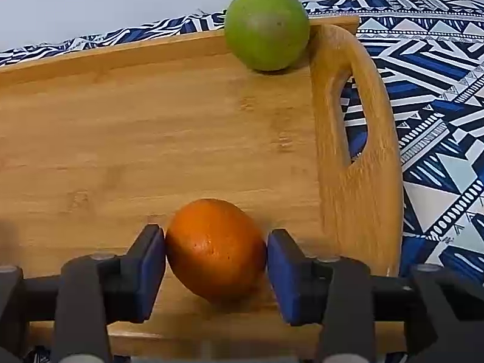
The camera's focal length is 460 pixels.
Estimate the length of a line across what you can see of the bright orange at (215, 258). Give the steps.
Physical span ≈ 3.5 cm
Opposite edges: (215, 199), (215, 303)
Span in the image = 303 - 199 = 104 px
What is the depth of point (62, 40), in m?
0.566
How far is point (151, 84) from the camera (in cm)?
33.2
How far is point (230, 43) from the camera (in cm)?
30.9
